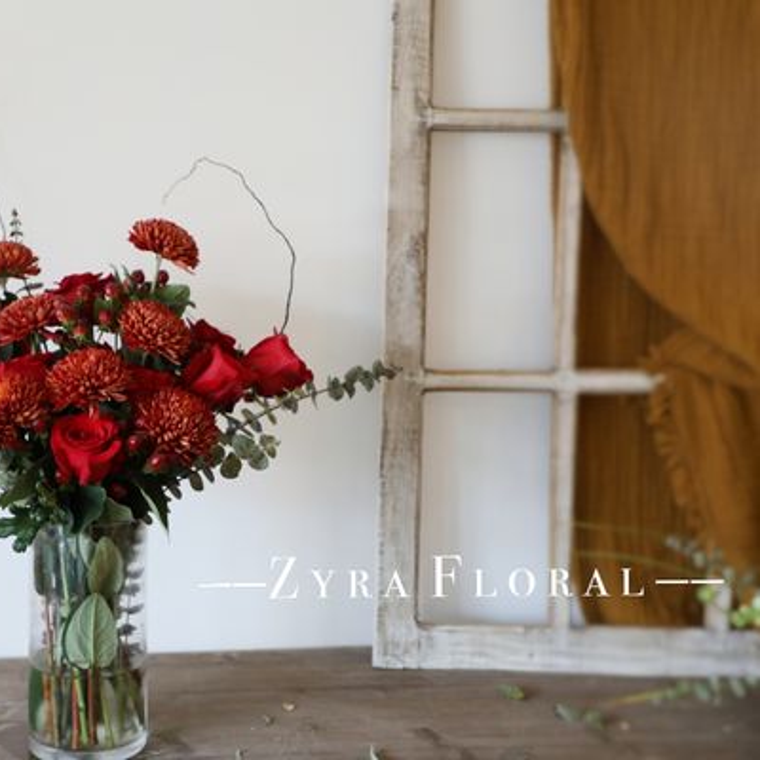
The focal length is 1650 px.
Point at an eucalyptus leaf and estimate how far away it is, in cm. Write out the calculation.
Position in the image: (92, 635)
Endpoints: (88, 667), (95, 593)
Apparent size = √((95 − 88)² + (667 − 593)²) = 74 px
Real size ≈ 6.7 cm
Distance from the camera = focal length × real size / apparent size = 1650 × 6.7 / 74 = 149.4 cm
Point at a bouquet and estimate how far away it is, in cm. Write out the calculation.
Position in the image: (82, 443)
Endpoints: (14, 215), (94, 745)
Apparent size = √((94 − 14)² + (745 − 215)²) = 536 px
Real size ≈ 48.0 cm
Distance from the camera = focal length × real size / apparent size = 1650 × 48.0 / 536 = 147.8 cm
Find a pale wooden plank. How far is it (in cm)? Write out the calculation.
Position in the image: (565, 369)
Endpoints: (561, 631), (565, 137)
Apparent size = √((565 − 561)² + (631 − 137)²) = 494 px
Real size ≈ 51.2 cm
Distance from the camera = focal length × real size / apparent size = 1650 × 51.2 / 494 = 171.0 cm
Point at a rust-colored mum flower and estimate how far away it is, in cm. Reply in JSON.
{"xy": [8, 401], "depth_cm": 139.8}
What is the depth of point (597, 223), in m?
1.695
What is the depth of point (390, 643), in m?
1.733
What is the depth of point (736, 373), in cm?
166.1
